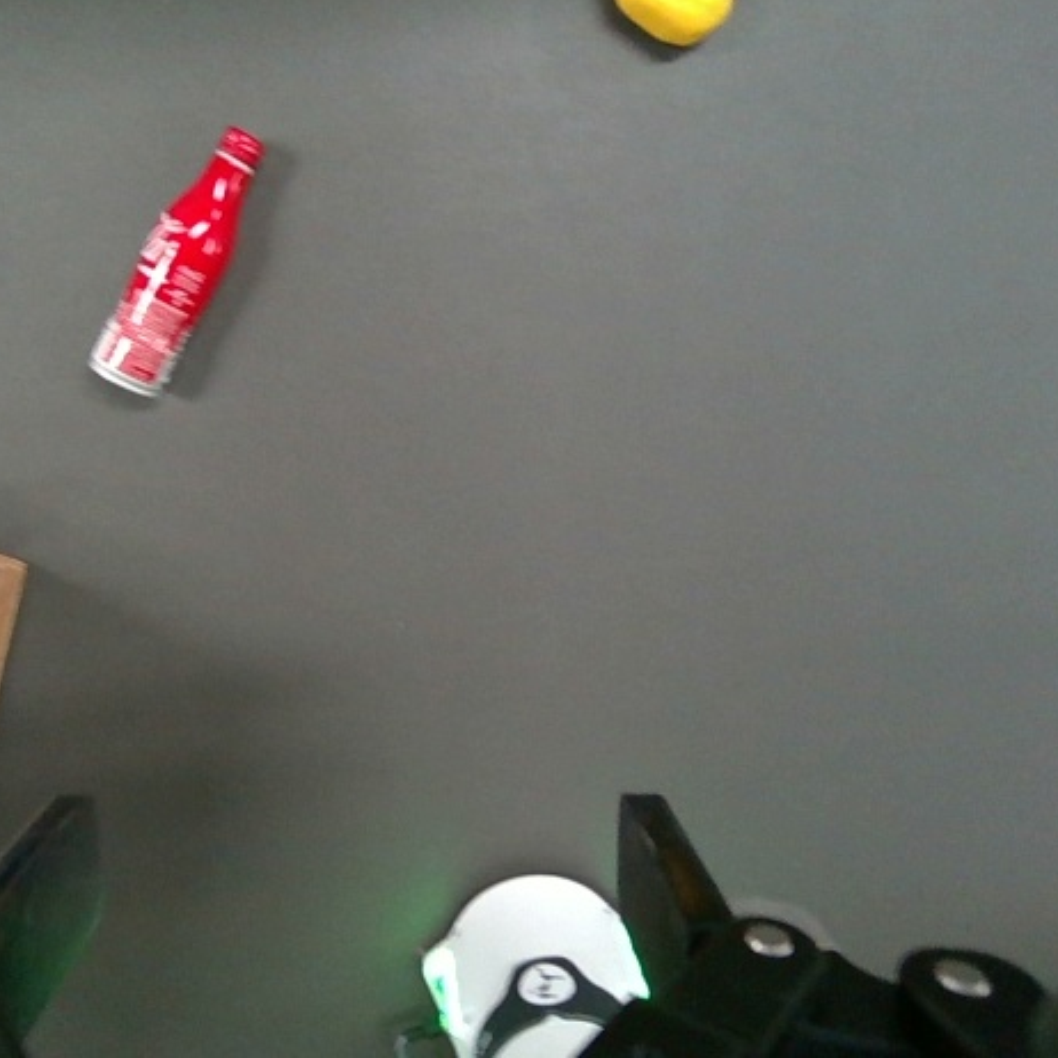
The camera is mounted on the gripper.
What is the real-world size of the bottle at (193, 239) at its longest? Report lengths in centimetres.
It's about 19.2 cm long.
